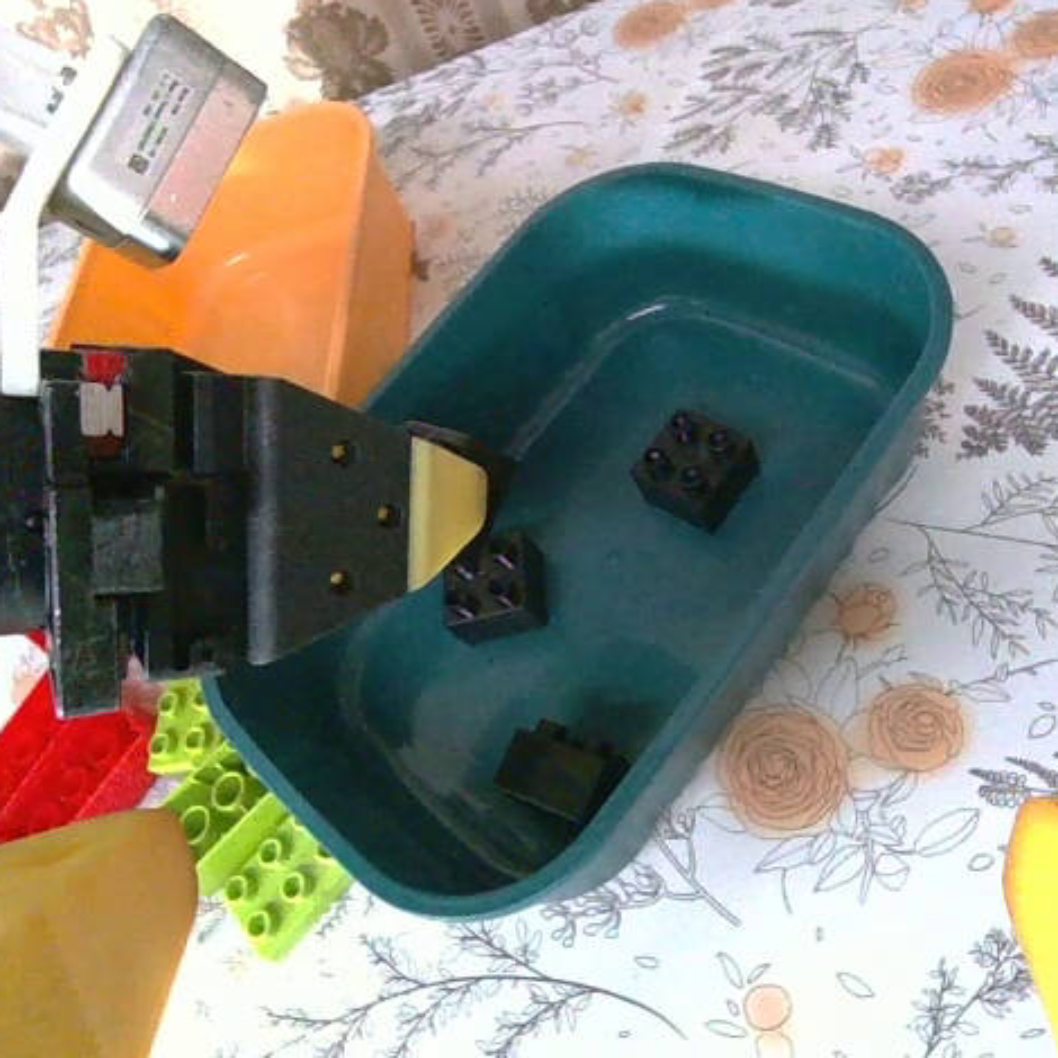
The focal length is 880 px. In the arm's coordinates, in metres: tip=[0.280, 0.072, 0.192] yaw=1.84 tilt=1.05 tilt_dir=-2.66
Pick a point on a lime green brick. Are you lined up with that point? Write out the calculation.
Lime green brick: pixel (226, 809)
Going straight down, the gripper lands at: (827, 983)
Error right in the image ≈ -0.190 m
Error up in the image ≈ 0.060 m
Image right, in the arm's axes = (cos(yaw), sin(yaw)) = (cos(1.84), sin(1.84)) = (-0.266, 0.964)
Image up, in the arm's axes = (-sin(yaw), cos(yaw)) = (-0.964, -0.266)
Move = error right × image right + error up × image up = -0.190 × (-0.266, 0.964) + 0.060 × (-0.964, -0.266) = (-0.007, -0.199) m
Target = tip + move = (0.280, 0.072) + (-0.007, -0.199) = (0.273, -0.127) m
Length of the move = √((-0.007)² + (-0.199)²) = 0.199 m
Lined up (within 0.02 m)? 0.199 ≥ 0.02, so no
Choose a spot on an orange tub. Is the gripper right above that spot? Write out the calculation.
Orange tub: pixel (291, 282)
Going straight down, the gripper lands at: (827, 983)
Error right in the image ≈ -0.223 m
Error up in the image ≈ 0.339 m
Image right, in the arm's axes = (cos(yaw), sin(yaw)) = (cos(1.84), sin(1.84)) = (-0.266, 0.964)
Image up, in the arm's axes = (-sin(yaw), cos(yaw)) = (-0.964, -0.266)
Move = error right × image right + error up × image up = -0.223 × (-0.266, 0.964) + 0.339 × (-0.964, -0.266) = (-0.267, -0.305) m
Target = tip + move = (0.280, 0.072) + (-0.267, -0.305) = (0.013, -0.233) m
Length of the move = √((-0.267)² + (-0.305)²) = 0.405 m
Lined up (within 0.02 m)? 0.405 ≥ 0.02, so no
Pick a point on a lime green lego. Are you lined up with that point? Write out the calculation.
Lime green lego: pixel (284, 888)
Going straight down, the gripper lands at: (827, 983)
Error right in the image ≈ -0.169 m
Error up in the image ≈ 0.034 m
Image right, in the arm's axes = (cos(yaw), sin(yaw)) = (cos(1.84), sin(1.84)) = (-0.266, 0.964)
Image up, in the arm's axes = (-sin(yaw), cos(yaw)) = (-0.964, -0.266)
Move = error right × image right + error up × image up = -0.169 × (-0.266, 0.964) + 0.034 × (-0.964, -0.266) = (0.012, -0.172) m
Target = tip + move = (0.280, 0.072) + (0.012, -0.172) = (0.292, -0.100) m
Length of the move = √(0.012² + (-0.172)²) = 0.172 m
Lined up (within 0.02 m)? 0.172 ≥ 0.02, so no
